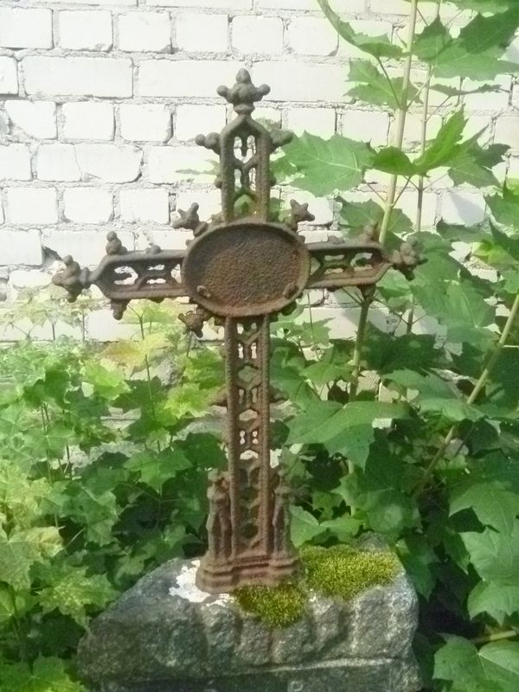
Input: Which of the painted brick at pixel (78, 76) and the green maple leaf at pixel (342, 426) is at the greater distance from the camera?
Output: Measured from the camera, the farther of the painted brick at pixel (78, 76) and the green maple leaf at pixel (342, 426) is the painted brick.
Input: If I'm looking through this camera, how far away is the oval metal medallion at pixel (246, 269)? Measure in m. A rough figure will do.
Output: From the lens, the oval metal medallion at pixel (246, 269) is about 1.84 m away.
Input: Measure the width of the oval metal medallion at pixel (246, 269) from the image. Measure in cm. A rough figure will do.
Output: The width of the oval metal medallion at pixel (246, 269) is 21 cm.
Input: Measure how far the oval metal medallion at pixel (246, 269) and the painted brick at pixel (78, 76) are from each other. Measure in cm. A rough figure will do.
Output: The direct distance between the oval metal medallion at pixel (246, 269) and the painted brick at pixel (78, 76) works out to 94 cm.
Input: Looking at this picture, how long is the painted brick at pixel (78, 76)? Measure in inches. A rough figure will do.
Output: A ruler laid along the painted brick at pixel (78, 76) would read about 10 in.
